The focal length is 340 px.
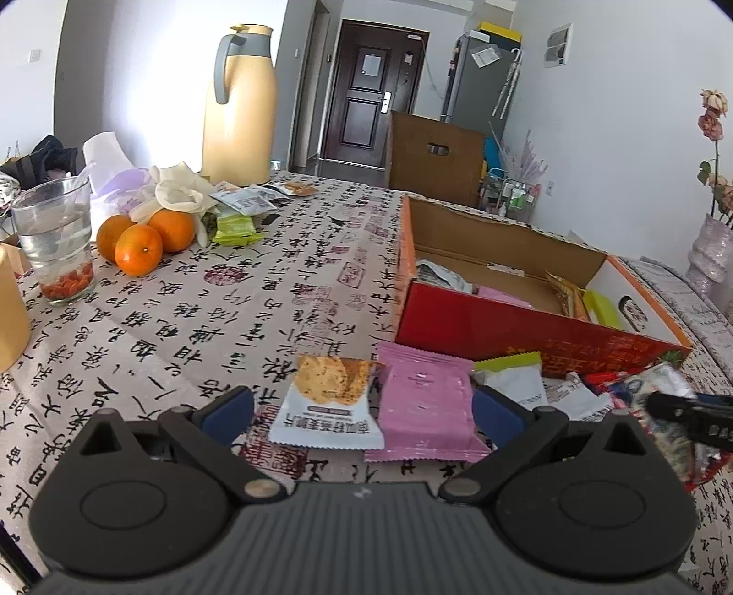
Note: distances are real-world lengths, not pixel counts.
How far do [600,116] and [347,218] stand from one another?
1662 mm

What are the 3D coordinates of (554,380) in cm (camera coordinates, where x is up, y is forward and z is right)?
(-6.6, 26.5, 16.9)

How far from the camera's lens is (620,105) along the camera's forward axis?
106.0 centimetres

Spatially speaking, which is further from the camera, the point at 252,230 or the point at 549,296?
the point at 549,296

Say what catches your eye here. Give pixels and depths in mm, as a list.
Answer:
- cracker packet (330, 403): 202 mm
- bench (192, 293): 291 mm
- tall yellow thermos jug (241, 105): 490 mm

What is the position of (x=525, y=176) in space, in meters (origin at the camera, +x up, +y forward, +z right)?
(0.933, 2.159, 1.172)

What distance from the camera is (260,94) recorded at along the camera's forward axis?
0.499 m

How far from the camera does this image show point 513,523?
0.046 meters

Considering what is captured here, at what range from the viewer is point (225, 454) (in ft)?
0.226

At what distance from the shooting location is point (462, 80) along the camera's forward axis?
8.136 ft

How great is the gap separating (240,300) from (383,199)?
1.394ft

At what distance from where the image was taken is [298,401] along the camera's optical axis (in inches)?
7.89

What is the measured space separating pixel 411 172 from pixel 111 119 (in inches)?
124.11

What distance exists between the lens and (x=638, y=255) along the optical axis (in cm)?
100.7

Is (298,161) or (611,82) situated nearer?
(611,82)

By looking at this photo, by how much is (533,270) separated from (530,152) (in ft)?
7.176

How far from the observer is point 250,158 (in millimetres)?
553

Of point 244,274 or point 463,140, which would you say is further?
point 463,140
